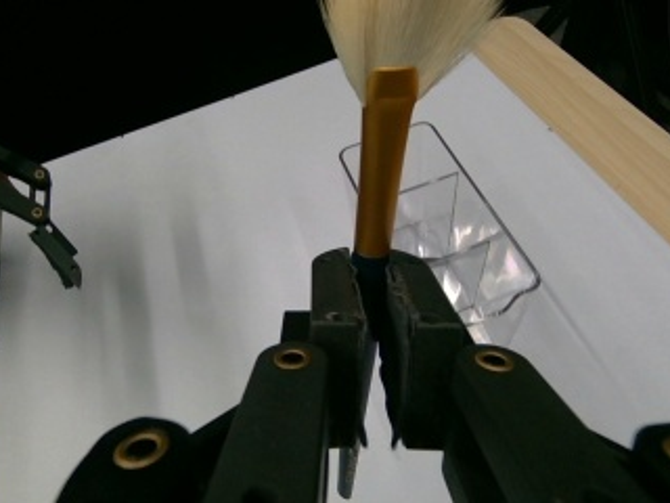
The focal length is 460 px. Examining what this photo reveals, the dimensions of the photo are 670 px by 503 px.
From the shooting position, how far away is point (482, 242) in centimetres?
25.5

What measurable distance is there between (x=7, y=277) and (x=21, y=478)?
0.18m

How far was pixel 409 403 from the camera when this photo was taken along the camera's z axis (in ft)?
0.26

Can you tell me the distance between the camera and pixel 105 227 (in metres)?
0.41

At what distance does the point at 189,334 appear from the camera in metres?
0.34

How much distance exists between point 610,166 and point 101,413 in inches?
17.81

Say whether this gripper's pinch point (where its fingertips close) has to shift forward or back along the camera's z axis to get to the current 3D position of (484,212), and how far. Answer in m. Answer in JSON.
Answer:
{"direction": "forward", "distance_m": 0.133}

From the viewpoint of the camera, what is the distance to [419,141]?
0.29 metres

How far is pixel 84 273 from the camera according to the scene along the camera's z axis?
38.2cm

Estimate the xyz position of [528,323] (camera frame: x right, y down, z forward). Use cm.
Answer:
(13.0, 4.8, 30.9)

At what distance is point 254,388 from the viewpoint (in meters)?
0.07

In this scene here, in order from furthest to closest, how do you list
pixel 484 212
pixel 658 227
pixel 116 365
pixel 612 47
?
pixel 612 47
pixel 658 227
pixel 116 365
pixel 484 212

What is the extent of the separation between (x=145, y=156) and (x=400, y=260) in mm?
415

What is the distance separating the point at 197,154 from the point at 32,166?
20.2 cm

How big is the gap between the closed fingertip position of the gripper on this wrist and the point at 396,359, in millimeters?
32

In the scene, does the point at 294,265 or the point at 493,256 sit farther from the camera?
the point at 294,265

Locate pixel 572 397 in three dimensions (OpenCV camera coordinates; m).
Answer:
(0.144, 0.088, 0.280)

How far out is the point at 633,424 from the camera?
0.27m

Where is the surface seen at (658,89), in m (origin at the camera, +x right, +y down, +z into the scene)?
(0.920, -0.463, 1.317)

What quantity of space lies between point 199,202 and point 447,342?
0.37 metres

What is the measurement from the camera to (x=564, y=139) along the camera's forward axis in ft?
1.39

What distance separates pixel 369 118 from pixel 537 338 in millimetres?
268

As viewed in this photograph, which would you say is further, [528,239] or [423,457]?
[528,239]

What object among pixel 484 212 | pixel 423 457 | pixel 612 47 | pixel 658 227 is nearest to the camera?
pixel 484 212

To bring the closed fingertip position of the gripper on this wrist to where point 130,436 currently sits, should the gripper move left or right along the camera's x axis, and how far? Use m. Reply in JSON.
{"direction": "left", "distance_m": 0.032}

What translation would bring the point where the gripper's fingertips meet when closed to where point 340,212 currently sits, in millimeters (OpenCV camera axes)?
(-1, -39, 271)
